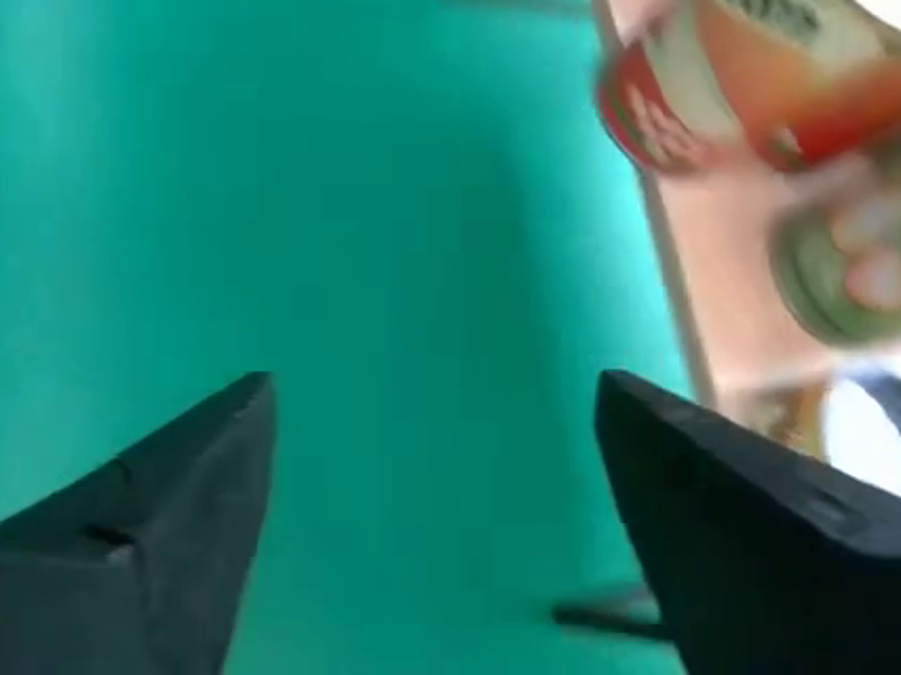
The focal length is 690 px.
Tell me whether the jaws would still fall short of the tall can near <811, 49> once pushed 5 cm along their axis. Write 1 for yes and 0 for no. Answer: 1
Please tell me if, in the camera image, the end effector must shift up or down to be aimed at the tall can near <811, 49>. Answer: Up
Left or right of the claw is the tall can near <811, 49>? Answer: Right
